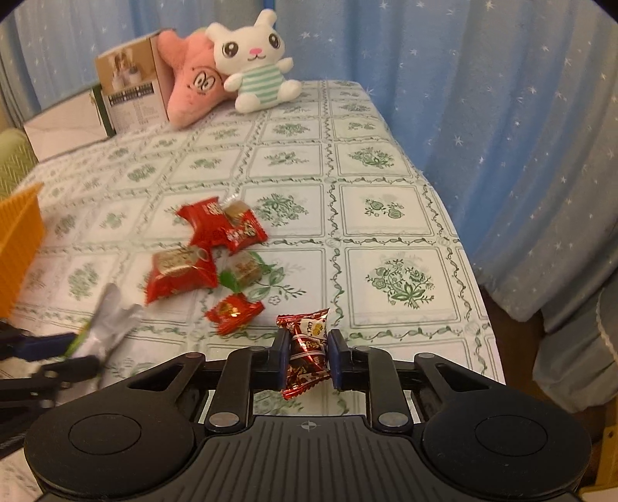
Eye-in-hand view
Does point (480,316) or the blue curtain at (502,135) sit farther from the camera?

The blue curtain at (502,135) lies farther out.

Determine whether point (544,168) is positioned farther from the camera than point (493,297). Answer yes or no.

no

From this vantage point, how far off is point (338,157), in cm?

Its depth is about 32.9 cm.

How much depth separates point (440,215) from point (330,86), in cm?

Roughly 25.7 cm farther from the camera.

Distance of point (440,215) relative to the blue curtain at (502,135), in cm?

Close to 55.5 cm.

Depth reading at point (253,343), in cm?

19.5 cm.

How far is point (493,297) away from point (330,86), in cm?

I'd say 101.1 cm.

